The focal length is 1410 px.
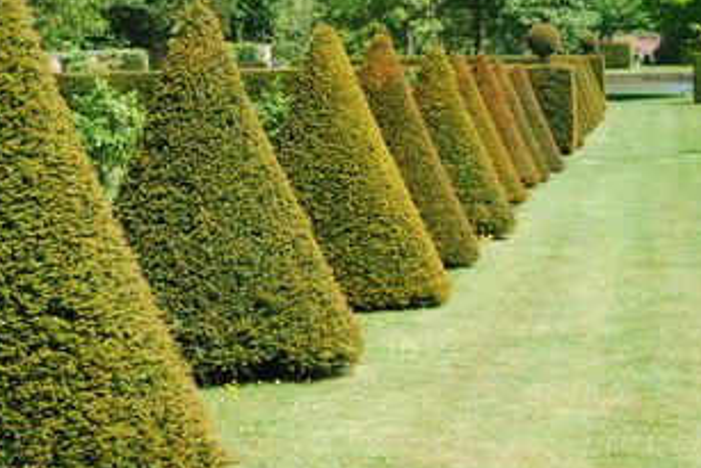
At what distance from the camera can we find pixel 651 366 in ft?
34.5

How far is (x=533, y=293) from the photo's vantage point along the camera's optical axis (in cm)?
1403

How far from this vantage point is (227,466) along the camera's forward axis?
767cm

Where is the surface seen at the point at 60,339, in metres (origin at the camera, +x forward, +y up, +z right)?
(6.46, -0.47, -1.31)

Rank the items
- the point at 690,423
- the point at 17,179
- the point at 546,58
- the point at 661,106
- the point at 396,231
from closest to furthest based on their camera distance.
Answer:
the point at 17,179 < the point at 690,423 < the point at 396,231 < the point at 546,58 < the point at 661,106

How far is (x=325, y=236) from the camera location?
40.7 ft

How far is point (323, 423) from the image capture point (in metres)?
8.90

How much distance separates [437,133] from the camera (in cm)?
1637

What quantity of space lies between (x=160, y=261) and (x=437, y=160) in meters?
5.79

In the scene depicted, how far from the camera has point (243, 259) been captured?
9.69m

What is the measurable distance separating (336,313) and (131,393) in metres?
3.68

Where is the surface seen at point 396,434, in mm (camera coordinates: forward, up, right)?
(8610, -1206, 276)

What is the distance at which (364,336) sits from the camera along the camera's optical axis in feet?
37.6

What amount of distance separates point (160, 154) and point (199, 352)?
1.38 meters

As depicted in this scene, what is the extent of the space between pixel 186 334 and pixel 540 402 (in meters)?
2.43

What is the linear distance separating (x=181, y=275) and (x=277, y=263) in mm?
664

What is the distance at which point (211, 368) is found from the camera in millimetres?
9804

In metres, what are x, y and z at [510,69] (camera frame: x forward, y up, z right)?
(26.41, 3.09, 3.00)

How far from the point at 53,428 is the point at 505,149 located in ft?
51.9

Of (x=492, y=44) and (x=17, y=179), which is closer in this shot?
(x=17, y=179)

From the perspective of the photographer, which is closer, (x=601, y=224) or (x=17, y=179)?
(x=17, y=179)

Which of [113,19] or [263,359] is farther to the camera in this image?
[113,19]

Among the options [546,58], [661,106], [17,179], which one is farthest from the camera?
[661,106]
